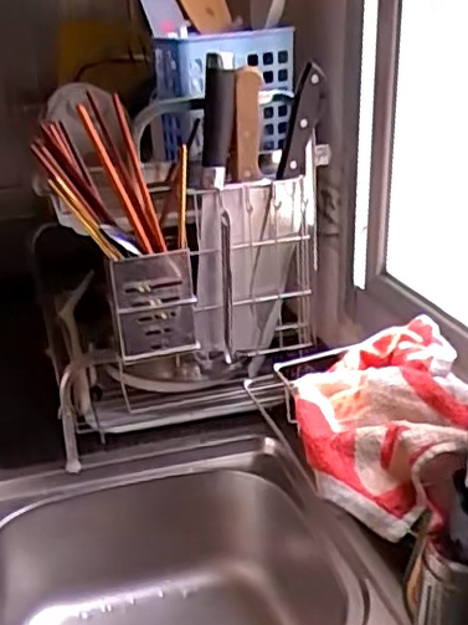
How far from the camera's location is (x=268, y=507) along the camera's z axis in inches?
38.98

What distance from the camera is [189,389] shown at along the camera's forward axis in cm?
94.9

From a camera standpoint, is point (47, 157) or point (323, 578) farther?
point (323, 578)

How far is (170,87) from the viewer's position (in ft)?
2.717

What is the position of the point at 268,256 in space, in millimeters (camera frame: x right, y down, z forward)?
(36, -59, 807)

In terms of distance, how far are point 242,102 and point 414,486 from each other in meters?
0.427

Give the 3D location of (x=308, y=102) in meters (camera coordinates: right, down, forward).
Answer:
(0.071, -0.203, 0.748)

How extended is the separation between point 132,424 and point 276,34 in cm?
47.7

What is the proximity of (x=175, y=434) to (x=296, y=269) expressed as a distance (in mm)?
264

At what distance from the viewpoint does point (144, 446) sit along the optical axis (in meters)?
0.917

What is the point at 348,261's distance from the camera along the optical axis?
34.43 inches

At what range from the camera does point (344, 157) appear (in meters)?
0.825

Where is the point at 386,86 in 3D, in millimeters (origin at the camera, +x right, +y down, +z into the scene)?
(139, -206, 712)

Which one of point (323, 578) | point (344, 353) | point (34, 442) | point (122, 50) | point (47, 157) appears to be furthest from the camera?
point (34, 442)

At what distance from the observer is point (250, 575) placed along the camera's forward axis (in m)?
0.923

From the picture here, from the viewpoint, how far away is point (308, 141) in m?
0.751

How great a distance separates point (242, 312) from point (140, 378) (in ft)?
0.636

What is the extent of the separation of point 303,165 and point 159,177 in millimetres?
147

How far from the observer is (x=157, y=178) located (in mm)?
781

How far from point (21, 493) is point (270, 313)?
1.170 feet

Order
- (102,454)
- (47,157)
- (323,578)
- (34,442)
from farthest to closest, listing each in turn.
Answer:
1. (34,442)
2. (323,578)
3. (102,454)
4. (47,157)

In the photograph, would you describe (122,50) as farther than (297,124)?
Yes

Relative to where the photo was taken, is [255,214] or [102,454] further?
[102,454]
